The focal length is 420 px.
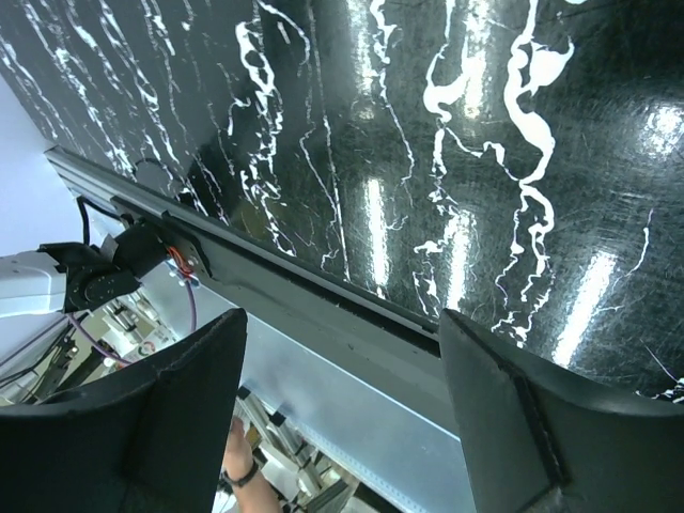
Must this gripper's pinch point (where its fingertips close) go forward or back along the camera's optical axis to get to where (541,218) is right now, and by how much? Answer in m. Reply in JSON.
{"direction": "forward", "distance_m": 0.061}

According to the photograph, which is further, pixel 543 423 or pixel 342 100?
pixel 342 100

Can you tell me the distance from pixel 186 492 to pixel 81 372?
1630 millimetres

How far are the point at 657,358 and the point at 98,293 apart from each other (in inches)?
21.32

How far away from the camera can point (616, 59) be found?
150 mm

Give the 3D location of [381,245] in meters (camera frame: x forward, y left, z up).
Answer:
(0.305, -0.025, 0.011)

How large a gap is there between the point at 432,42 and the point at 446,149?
2.07 inches

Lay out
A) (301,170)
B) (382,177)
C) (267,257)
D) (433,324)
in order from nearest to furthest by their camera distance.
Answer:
(382,177), (301,170), (433,324), (267,257)

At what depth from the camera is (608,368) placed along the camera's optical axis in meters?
0.246

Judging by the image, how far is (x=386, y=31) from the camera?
0.196 m

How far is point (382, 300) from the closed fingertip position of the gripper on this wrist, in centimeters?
20.6

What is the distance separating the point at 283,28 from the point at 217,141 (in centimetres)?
14.2

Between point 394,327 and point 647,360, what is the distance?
18.8cm

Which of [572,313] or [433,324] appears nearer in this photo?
[572,313]

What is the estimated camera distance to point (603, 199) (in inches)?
7.28

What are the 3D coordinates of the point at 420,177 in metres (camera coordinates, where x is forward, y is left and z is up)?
(0.241, -0.043, 0.048)

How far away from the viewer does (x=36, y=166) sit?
703mm

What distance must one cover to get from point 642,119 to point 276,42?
190mm

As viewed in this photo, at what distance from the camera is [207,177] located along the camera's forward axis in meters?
0.402

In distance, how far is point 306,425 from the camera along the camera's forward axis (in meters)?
0.792

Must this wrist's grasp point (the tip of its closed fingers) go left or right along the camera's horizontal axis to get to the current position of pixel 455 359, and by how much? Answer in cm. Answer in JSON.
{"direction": "right", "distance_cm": 3.6}

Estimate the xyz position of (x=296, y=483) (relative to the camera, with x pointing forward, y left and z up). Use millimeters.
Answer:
(1059, 127, -567)

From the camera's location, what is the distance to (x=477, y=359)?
4.24 inches

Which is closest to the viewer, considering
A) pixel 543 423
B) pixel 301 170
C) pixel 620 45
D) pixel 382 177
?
pixel 543 423

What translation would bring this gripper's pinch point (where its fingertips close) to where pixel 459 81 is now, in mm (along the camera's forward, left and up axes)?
(42, -53, 102)

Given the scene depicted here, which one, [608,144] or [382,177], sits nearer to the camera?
[608,144]

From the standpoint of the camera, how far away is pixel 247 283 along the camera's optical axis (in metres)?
0.508
